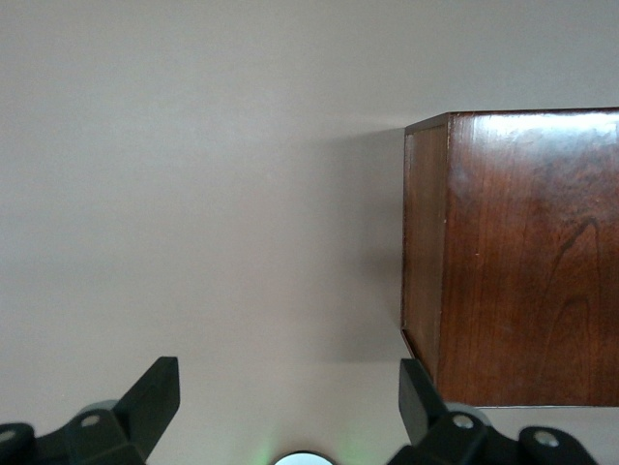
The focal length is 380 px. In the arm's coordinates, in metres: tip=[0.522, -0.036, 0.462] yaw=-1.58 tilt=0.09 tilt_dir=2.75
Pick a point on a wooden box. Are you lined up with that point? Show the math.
Wooden box: pixel (510, 280)
Where the gripper would land: (315, 226)
Offset right in the image ≈ 0.221 m
Offset up in the image ≈ -0.033 m
Image right, in the arm's axes = (cos(yaw), sin(yaw)) = (cos(-1.58), sin(-1.58)) = (-0.009, -1.000)
Image up, in the arm's axes = (-sin(yaw), cos(yaw)) = (1.000, -0.009)
Move = offset right * image right + offset up * image up = 0.221 * (-0.009, -1.000) + (-0.033) * (1.000, -0.009) = (-0.035, -0.221) m
Target = tip + move = (0.522, -0.036) + (-0.035, -0.221) = (0.487, -0.257) m
Distance to move = sqrt((-0.035)^2 + (-0.221)^2) = 0.224 m
Lined up (within 0.02 m)? 0.224 >= 0.02, so no
